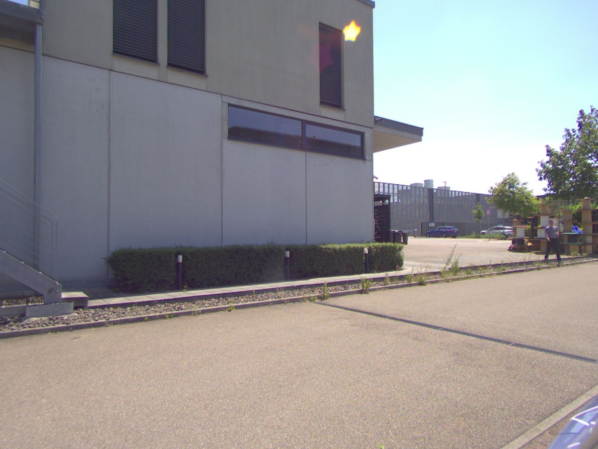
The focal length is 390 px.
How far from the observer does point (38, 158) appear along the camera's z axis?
6.94m

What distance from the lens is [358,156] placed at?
13.5 metres

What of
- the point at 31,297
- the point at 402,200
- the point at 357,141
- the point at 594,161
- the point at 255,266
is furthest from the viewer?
the point at 402,200

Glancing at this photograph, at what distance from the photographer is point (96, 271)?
8442 mm

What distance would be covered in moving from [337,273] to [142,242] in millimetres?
5332

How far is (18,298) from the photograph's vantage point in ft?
20.5

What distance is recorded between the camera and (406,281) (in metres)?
10.9

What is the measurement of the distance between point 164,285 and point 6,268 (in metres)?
3.16

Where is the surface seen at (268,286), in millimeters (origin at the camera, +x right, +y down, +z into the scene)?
(-675, 1309, 8599)

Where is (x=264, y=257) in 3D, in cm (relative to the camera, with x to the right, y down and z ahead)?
(-87, 79, 974)

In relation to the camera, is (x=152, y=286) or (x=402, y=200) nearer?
(x=152, y=286)

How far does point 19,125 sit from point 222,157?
4624 mm

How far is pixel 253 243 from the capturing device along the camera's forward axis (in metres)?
10.2

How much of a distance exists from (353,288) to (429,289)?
187 cm

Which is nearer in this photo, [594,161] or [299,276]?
[299,276]

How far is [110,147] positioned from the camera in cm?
869

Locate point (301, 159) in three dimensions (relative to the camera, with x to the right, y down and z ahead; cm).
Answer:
(5, -192, 1208)

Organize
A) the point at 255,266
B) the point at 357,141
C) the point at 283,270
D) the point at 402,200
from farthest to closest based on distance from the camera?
the point at 402,200, the point at 357,141, the point at 283,270, the point at 255,266

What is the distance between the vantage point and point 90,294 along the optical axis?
7387 millimetres

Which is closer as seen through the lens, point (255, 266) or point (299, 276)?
point (255, 266)

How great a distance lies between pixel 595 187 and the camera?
1215 inches

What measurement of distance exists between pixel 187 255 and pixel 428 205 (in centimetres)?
7226

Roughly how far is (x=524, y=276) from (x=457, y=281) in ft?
8.57
